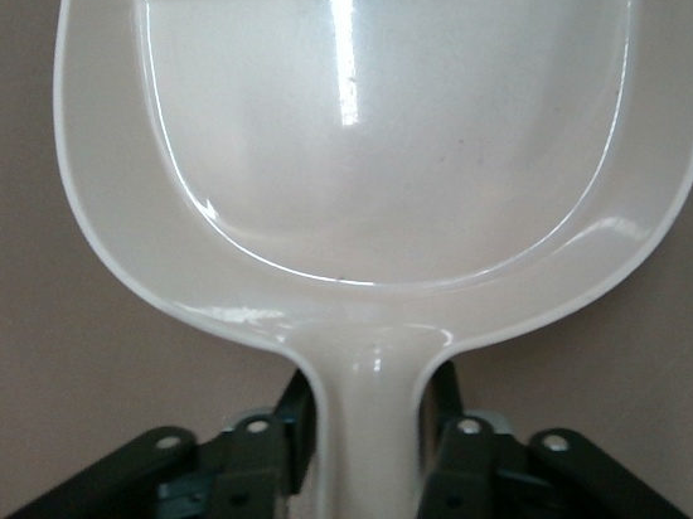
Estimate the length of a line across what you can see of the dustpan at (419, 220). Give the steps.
Physical span ≈ 18.4 cm
Edges: (86, 235), (678, 209)
Span in pixels = √((678 - 86)² + (235 - 209)²) = 593 px
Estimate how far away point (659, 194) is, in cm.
16.4
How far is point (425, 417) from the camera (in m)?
0.14
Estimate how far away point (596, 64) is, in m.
0.20
